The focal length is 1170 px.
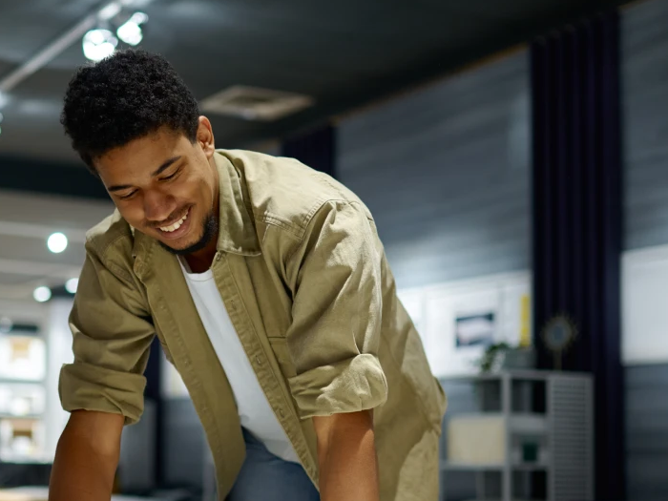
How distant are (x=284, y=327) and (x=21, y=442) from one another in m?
19.4

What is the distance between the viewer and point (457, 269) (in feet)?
23.7

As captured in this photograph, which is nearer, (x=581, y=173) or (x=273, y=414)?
(x=273, y=414)

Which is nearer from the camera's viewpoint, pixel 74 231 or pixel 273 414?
pixel 273 414

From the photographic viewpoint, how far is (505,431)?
19.8 feet

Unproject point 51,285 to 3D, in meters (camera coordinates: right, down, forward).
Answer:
(-3.71, 0.45, 15.13)

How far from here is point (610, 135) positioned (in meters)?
6.33

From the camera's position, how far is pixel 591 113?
644cm

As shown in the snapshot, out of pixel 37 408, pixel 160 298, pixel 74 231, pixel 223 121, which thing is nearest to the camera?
pixel 160 298

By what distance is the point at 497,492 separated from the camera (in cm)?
663

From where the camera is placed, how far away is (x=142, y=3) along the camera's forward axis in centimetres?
611

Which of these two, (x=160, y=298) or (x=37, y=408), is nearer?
(x=160, y=298)

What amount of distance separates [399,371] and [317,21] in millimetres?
4924

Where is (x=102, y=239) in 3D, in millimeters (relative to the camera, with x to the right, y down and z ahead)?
(-345, -18, 1733)

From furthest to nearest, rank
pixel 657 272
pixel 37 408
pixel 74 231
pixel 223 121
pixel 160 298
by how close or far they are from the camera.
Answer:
pixel 37 408
pixel 74 231
pixel 223 121
pixel 657 272
pixel 160 298

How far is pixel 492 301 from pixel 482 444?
104 cm

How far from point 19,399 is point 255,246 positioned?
19.6 meters

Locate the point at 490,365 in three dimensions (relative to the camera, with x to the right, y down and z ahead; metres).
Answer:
(0.85, 0.64, 6.55)

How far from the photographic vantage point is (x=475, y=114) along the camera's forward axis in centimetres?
717

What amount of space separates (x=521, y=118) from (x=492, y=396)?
159 centimetres

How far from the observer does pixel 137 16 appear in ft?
18.6

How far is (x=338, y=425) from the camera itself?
4.97 ft

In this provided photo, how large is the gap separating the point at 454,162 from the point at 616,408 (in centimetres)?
190
